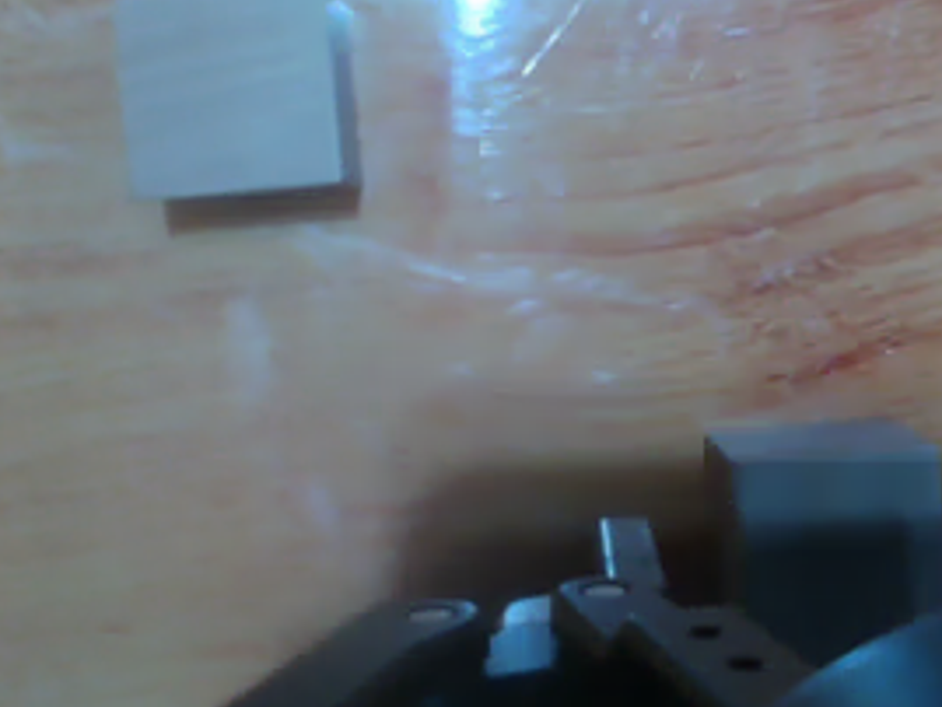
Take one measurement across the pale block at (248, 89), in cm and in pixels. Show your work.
Real size ≈ 3.2 cm
Edge pixels: (120, 98), (347, 83)
Apparent size = √((347 − 120)² + (98 − 83)²) = 227 px
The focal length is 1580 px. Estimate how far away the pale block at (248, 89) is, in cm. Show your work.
Depth = focal length × real size ÷ apparent size = 1580 × 3.2 ÷ 227 = 22.3 cm
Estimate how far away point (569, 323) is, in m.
0.252
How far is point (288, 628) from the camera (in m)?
0.250
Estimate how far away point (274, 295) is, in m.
0.250
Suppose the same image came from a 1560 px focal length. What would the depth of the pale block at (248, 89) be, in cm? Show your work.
Depth = focal length × real size ÷ apparent size = 1560 × 3.2 ÷ 227 = 22.0 cm
